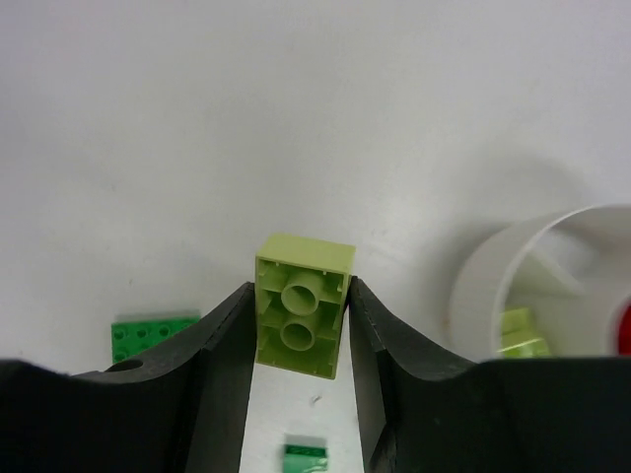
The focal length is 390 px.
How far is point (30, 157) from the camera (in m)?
0.29
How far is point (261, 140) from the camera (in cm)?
29.6
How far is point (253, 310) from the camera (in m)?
0.13
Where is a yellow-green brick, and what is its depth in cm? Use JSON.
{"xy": [303, 273], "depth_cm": 13.3}
